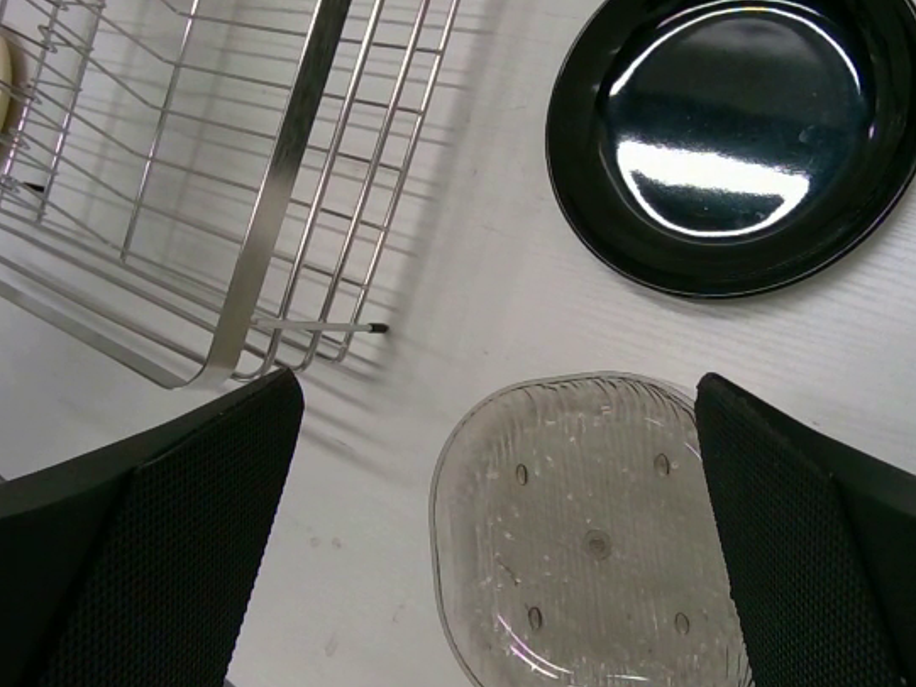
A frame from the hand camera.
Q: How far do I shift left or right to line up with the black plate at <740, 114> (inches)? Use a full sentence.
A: The arm's lateral step to align the jaws with the black plate at <740, 114> is 3.6 in to the right.
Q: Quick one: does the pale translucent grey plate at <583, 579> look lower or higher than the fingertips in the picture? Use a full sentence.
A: The pale translucent grey plate at <583, 579> is lower in the picture.
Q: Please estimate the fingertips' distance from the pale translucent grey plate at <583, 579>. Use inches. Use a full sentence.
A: Measured at the fingertips, my distance to the pale translucent grey plate at <583, 579> is 6.8 in.
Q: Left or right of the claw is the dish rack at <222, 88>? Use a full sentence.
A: Horizontally, the dish rack is offset from the gripper to the left.
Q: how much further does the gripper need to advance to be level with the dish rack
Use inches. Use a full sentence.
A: Ignoring sideways offset, the dish rack is ahead of the fingertips along the gripper's pointing direction by 11.9 in.
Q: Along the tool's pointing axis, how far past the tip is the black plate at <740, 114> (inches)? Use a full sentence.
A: The axial distance from the jaws to the black plate at <740, 114> is 6.0 in.
